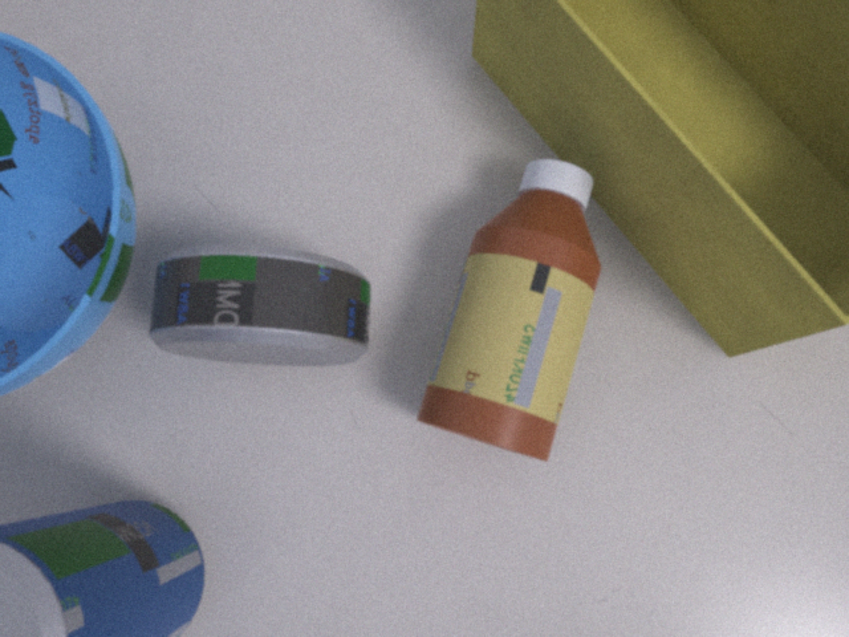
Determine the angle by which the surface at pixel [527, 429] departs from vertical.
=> 60 degrees
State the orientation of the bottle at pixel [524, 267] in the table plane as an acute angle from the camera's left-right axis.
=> 73 degrees
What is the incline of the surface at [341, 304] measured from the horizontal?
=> 55 degrees
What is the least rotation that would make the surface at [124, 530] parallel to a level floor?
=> 90 degrees
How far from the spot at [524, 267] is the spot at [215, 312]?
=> 12 cm
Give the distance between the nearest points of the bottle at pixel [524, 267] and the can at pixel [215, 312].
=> 3 cm
